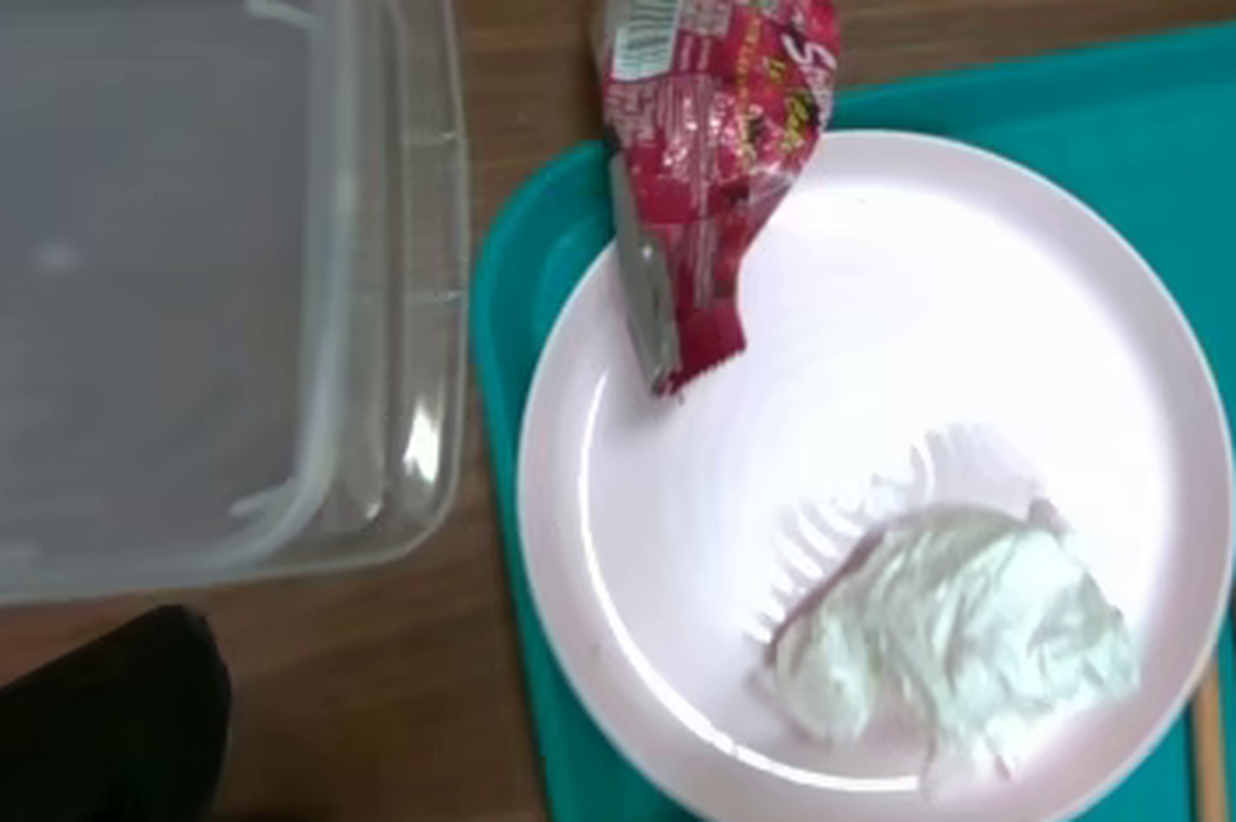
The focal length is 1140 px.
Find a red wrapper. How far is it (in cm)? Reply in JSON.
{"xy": [719, 43], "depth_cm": 30.9}
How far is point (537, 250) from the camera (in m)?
0.313
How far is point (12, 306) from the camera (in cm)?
30.1
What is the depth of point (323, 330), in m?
0.207
